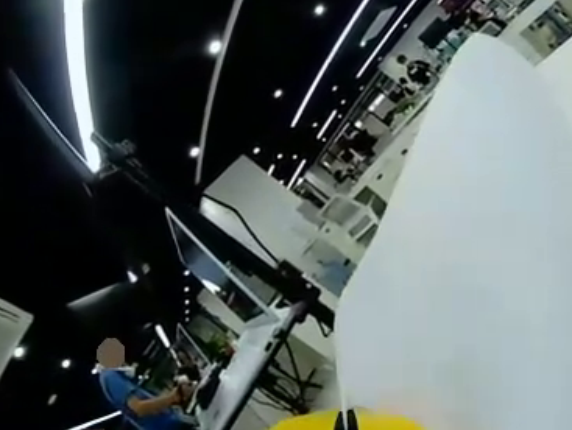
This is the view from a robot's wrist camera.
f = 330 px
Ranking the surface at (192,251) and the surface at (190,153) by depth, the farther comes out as the surface at (190,153).
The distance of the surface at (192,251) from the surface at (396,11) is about 6.44 meters.
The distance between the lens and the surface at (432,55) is 4.77 meters.
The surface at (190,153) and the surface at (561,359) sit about 4.48 meters from each other.
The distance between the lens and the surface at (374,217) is 3.10 meters.
